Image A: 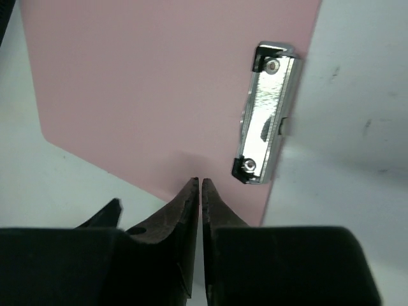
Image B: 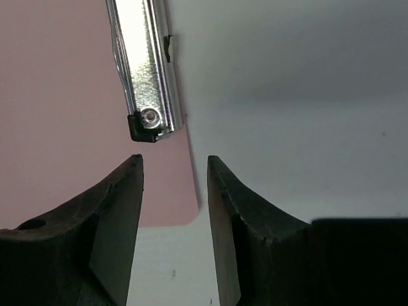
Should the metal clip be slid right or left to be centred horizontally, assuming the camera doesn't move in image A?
left
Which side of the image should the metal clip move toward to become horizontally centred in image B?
right
